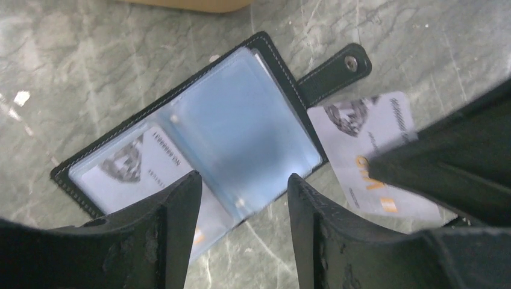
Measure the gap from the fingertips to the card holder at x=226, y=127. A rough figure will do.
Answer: approx 4 centimeters
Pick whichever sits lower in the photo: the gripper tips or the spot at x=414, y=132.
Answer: The gripper tips are lower in the photo.
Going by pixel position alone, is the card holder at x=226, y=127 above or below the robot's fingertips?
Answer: In the photo, the card holder at x=226, y=127 is above the robot's fingertips.
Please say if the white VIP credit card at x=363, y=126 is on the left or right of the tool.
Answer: My answer: right.
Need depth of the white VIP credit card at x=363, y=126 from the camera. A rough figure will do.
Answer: 14 centimeters, roughly.
